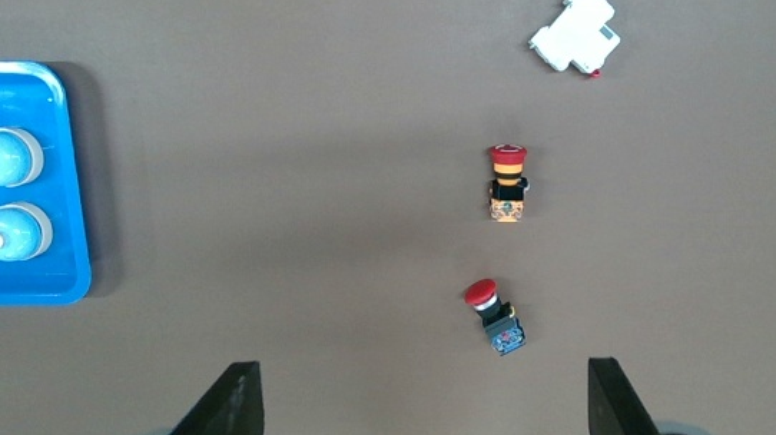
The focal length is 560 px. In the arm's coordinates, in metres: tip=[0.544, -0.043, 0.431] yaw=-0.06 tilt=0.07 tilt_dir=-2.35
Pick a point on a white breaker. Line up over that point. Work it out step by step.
White breaker: at (576, 33)
Going straight down, the gripper lands at: (466, 155)
Offset right in the picture ≈ 0.107 m
Offset up in the picture ≈ 0.122 m
Picture right, in the arm's axes = (cos(yaw), sin(yaw)) = (cos(-0.06), sin(-0.06)) = (0.998, -0.060)
Picture up, in the arm's axes = (-sin(yaw), cos(yaw)) = (0.060, 0.998)
Move = offset right * picture right + offset up * picture up = 0.107 * (0.998, -0.060) + 0.122 * (0.060, 0.998) = (0.114, 0.115) m
Target = tip + move = (0.544, -0.043) + (0.114, 0.115) = (0.658, 0.072) m
Distance to move = sqrt(0.114^2 + 0.115^2) = 0.162 m
Lined up before moving (within 0.02 m)? 0.162 >= 0.02, so no
